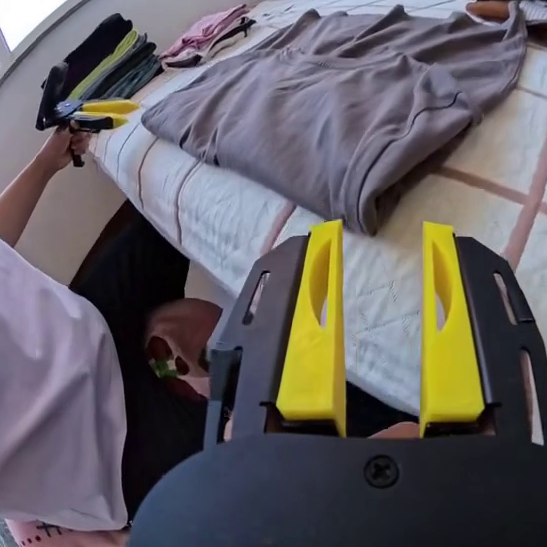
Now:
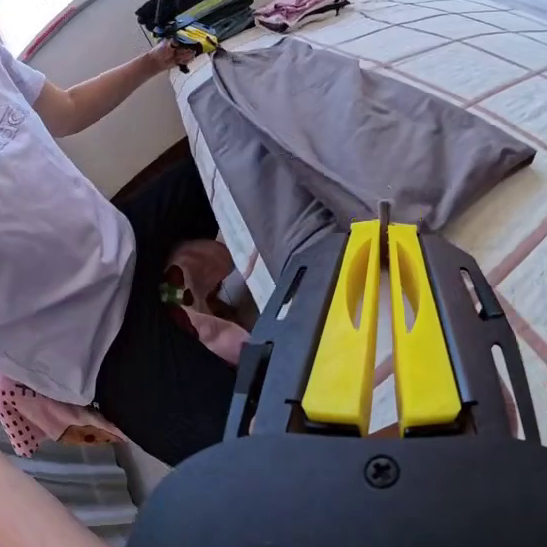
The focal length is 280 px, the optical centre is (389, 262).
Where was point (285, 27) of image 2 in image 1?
[198, 59]
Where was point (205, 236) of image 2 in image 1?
[173, 297]
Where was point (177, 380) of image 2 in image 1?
hidden
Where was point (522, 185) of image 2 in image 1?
[511, 117]
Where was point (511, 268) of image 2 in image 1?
[544, 182]
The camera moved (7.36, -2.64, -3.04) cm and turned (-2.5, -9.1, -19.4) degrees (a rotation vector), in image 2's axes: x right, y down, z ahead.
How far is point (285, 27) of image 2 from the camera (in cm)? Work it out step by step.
Match in image 1: (198, 59)
Lens distortion: too large to triangulate
Estimated depth: about 55.2 cm
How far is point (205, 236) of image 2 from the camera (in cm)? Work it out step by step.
Match in image 1: (173, 297)
Lens distortion: too large to triangulate
Estimated depth: about 62.0 cm
